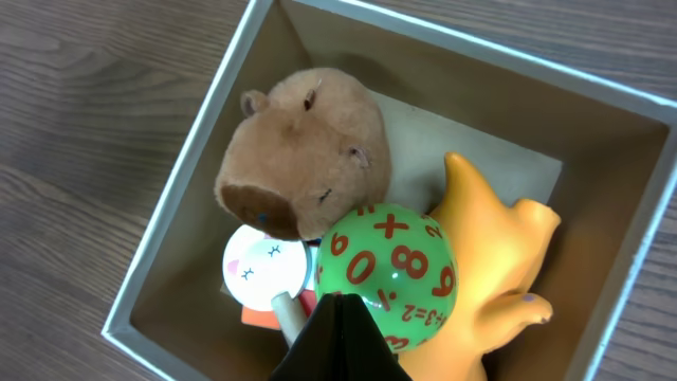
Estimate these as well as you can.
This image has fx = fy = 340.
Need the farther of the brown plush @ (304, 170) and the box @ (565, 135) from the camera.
box
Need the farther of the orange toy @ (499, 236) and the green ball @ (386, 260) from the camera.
orange toy
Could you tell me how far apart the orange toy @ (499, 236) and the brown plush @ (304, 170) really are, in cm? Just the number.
10.2
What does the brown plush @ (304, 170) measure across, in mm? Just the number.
89
